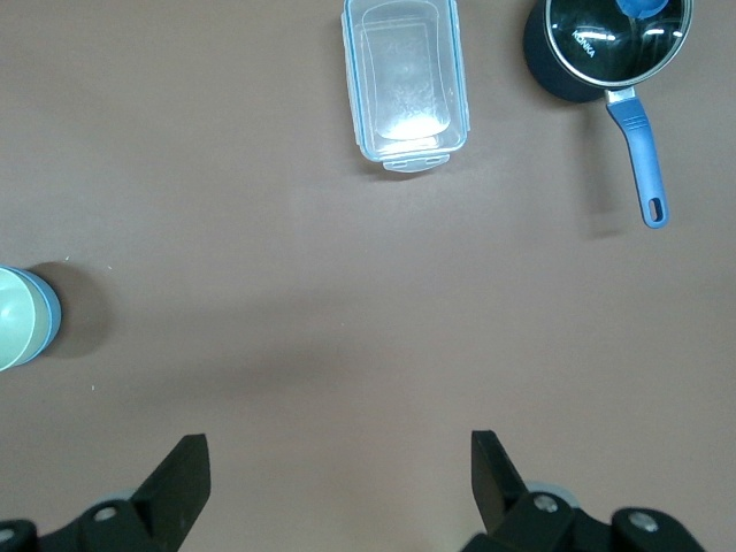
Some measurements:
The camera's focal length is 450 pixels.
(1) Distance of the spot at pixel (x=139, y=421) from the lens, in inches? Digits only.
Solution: 25.4
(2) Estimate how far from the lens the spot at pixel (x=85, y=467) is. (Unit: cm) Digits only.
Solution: 65.1
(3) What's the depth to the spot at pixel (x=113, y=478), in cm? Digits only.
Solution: 65.4
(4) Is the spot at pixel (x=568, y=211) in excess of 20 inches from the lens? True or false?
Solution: True.
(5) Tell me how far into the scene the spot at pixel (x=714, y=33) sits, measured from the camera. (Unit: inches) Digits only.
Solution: 23.3
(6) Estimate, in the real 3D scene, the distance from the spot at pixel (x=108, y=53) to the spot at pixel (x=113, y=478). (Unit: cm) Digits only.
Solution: 60.2
